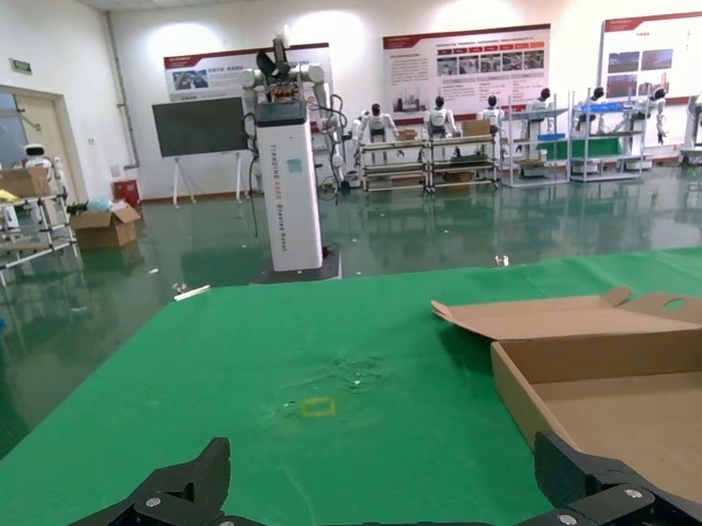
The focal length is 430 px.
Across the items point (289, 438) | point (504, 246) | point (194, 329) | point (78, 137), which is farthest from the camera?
point (78, 137)

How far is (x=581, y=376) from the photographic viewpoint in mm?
503

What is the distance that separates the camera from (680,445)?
0.394m

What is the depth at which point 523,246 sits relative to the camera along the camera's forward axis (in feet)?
11.198

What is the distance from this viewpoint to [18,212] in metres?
4.379

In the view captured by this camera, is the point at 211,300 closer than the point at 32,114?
Yes

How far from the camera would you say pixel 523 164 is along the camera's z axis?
5.816 meters

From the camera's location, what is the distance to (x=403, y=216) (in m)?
4.629

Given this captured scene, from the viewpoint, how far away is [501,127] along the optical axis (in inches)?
231.80

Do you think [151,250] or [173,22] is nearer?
[151,250]

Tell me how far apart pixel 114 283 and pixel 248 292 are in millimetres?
3091

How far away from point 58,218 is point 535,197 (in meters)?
5.340

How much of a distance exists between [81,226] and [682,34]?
8.121 meters

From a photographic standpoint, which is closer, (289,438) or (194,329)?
(289,438)

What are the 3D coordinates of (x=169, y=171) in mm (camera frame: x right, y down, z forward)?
(-2791, -1399, 6701)

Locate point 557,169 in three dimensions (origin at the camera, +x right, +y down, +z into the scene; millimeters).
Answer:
(2857, -1249, 5828)

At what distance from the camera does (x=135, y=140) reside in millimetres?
6607

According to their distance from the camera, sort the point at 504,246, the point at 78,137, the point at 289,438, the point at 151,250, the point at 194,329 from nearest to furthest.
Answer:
the point at 289,438, the point at 194,329, the point at 504,246, the point at 151,250, the point at 78,137

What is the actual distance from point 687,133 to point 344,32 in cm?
510.4

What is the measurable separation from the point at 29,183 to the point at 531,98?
6.424m

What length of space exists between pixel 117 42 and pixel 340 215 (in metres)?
4.467

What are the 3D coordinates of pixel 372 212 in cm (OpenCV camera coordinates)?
(27.8, -55.7, 491.9)

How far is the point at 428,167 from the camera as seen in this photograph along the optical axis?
568.2 cm
